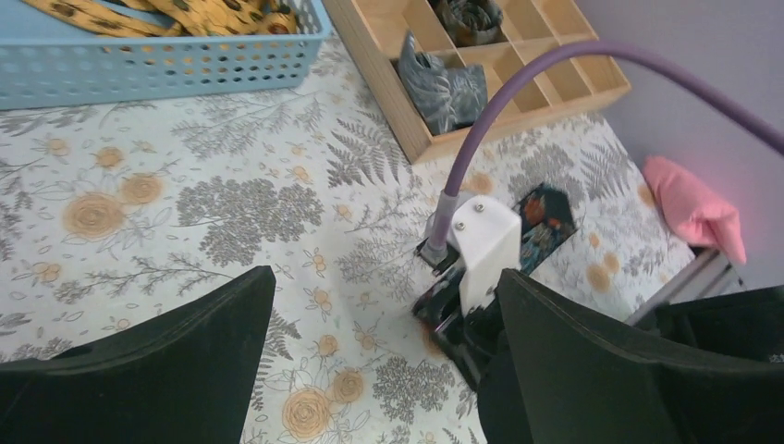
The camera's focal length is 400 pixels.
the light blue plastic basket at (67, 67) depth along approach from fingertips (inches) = 8.1
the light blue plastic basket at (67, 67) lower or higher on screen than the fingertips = higher
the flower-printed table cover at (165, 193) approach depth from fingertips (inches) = 6.5
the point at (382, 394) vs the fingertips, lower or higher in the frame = lower
